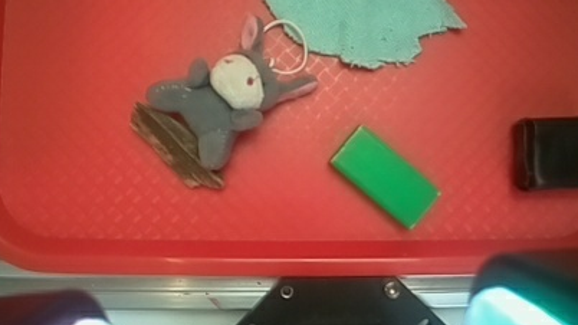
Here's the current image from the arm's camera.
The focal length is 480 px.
Is the green block at (384, 174) more than 2 inches in width? Format: JSON
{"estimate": false}

right or left: where does the black block at (560, 154) have to go to get to the gray animal? Format: JSON
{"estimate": "left"}

Keeping the green block at (384, 174) where it is, which way must the gray animal be moved to reach it, right or left? Format: JSON
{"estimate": "right"}

From the black block at (560, 154), which vertical direction in the image leads to the gray animal? Say up or down. Format: JSON
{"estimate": "up"}

Up or down in the image: which way must the gray animal move to reach the green block at (384, 174)? Format: JSON
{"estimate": "down"}

